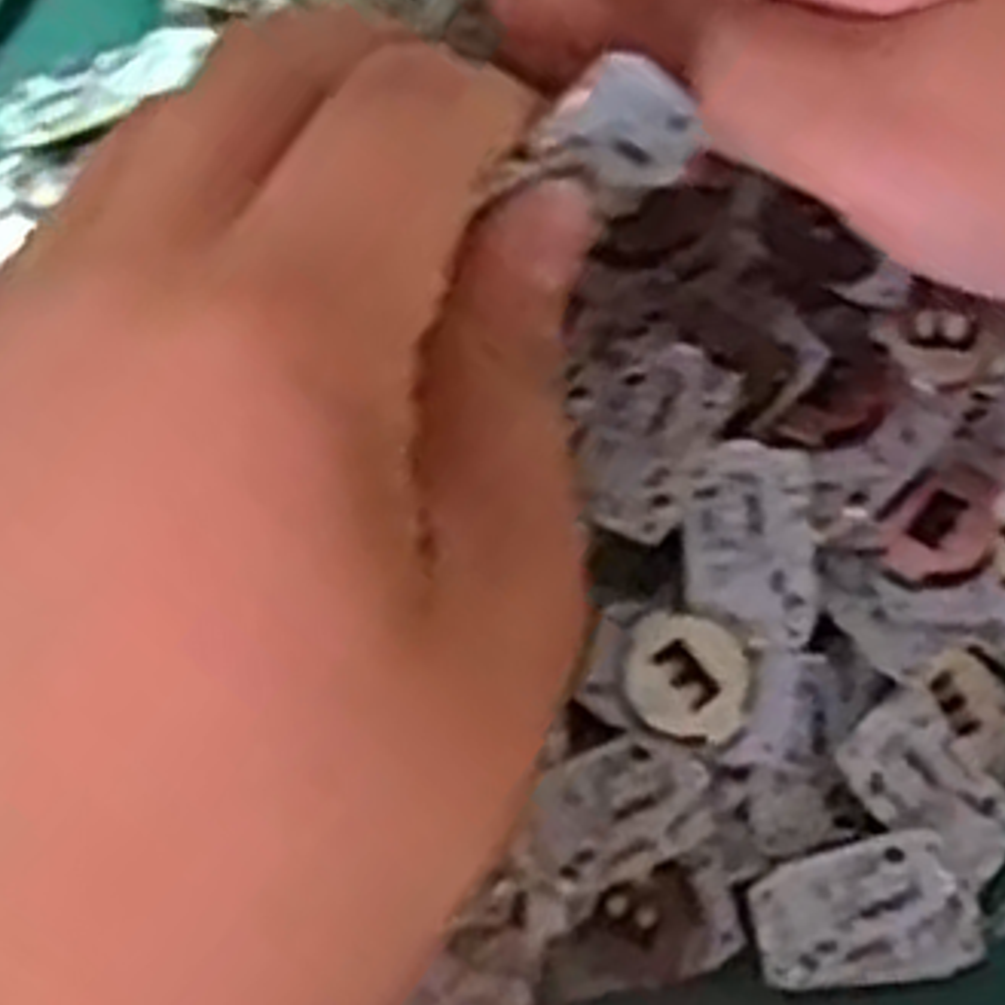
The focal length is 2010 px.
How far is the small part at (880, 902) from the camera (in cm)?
28.8
